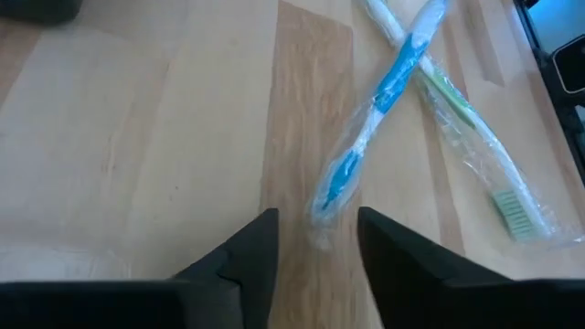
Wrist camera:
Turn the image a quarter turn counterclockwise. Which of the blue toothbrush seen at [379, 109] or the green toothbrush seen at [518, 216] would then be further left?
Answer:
the blue toothbrush
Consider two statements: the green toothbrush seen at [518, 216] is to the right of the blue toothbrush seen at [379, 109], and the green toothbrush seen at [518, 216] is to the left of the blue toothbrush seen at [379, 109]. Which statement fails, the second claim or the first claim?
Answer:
the second claim
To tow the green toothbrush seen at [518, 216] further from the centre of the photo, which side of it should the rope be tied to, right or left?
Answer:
right
